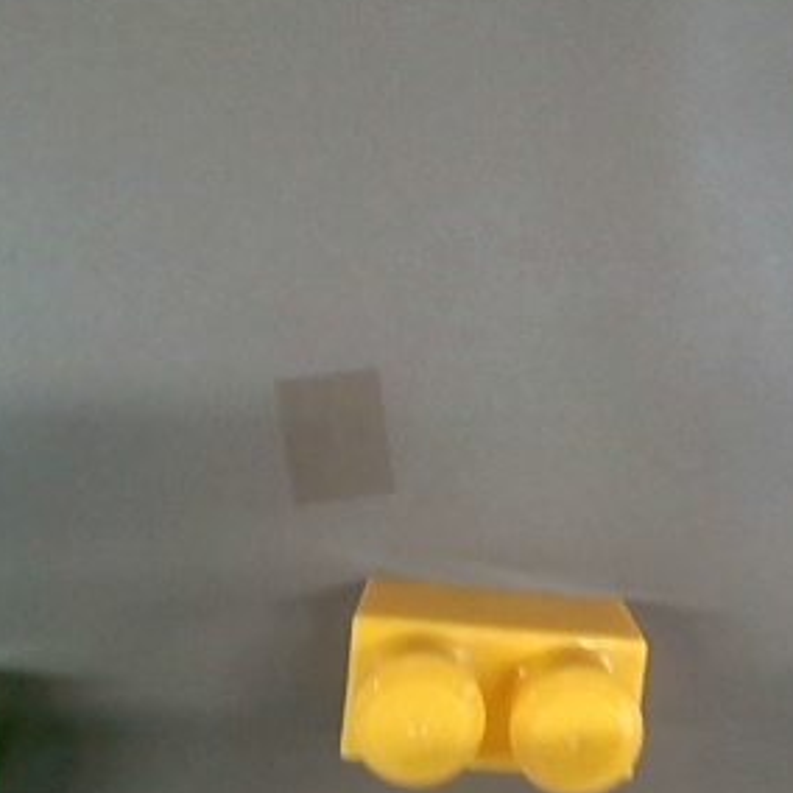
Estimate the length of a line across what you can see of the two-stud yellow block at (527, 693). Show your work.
Actual size ≈ 6.0 cm
Edge pixels: (349, 678), (641, 704)
Size in the image = sqrt((641 - 349)^2 + (704 - 678)^2) = 293 px
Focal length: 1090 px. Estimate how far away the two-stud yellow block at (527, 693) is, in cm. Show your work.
Depth = focal length * actual size / size in the image = 1090 * 6.0 / 293 = 22.3 cm
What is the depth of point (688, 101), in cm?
25.4
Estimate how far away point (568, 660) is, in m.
0.224
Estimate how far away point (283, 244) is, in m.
0.249
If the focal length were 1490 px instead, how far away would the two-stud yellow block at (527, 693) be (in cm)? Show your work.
Depth = focal length * actual size / size in the image = 1490 * 6.0 / 293 = 30.5 cm
